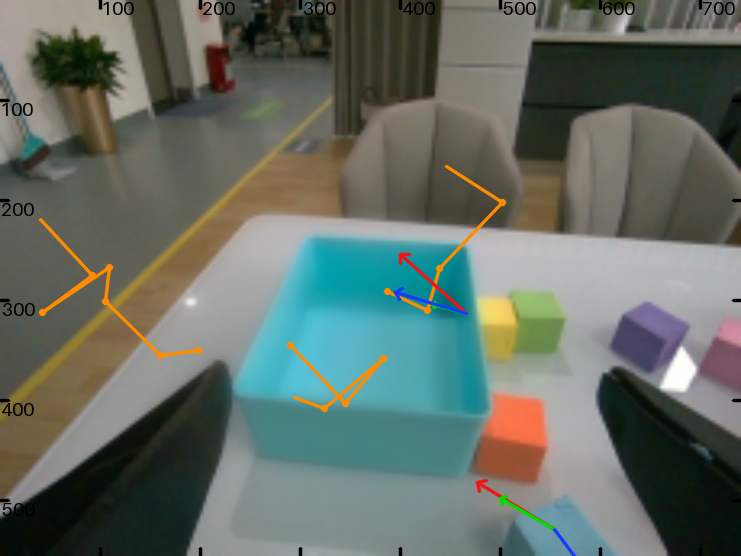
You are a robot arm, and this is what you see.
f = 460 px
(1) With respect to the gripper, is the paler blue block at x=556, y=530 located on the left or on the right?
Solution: right
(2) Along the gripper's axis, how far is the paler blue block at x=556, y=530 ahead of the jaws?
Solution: about 13.8 centimetres
